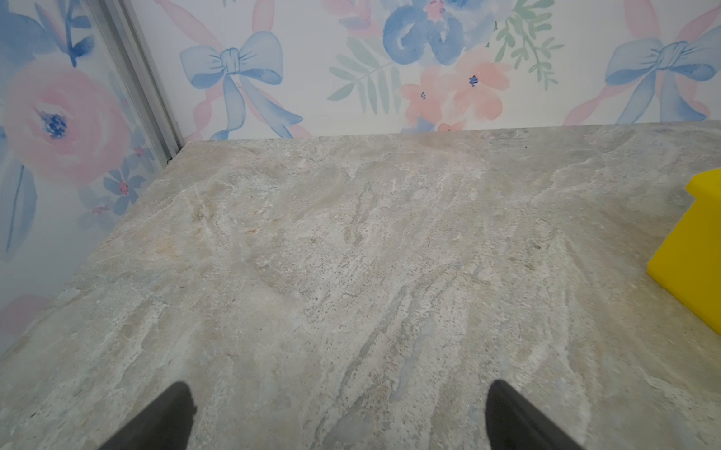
How far into the scene is the point at (516, 335), counting from the camera?
A. 304 millimetres
B. 214 millimetres
B

How far into the scene is the point at (247, 169), counting from the camera?
A. 388 millimetres
B. 67 millimetres
C. 120 millimetres
D. 216 millimetres
A

How far into the scene is the point at (131, 217), counting from the camera?
A. 82 millimetres
B. 324 millimetres
C. 163 millimetres
B

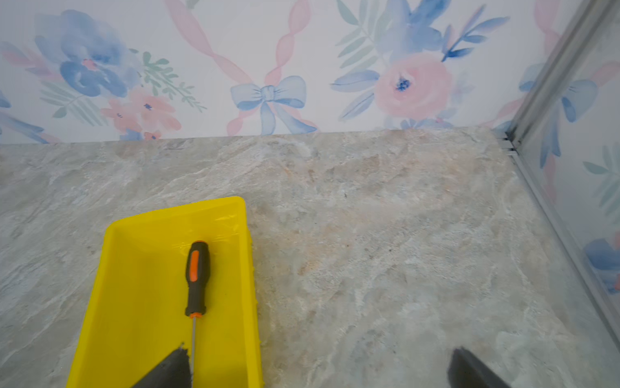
How far into the scene is the point at (474, 5), counting from the camera?
A. 707 millimetres
B. 413 millimetres
B

How far into the scene is the point at (582, 63), counting from the camera?
A. 265 millimetres
B. 413 millimetres
B

How far into the scene is the point at (202, 105), counting from the camera?
A. 908 millimetres
B. 550 millimetres
C. 202 millimetres
D. 333 millimetres
B

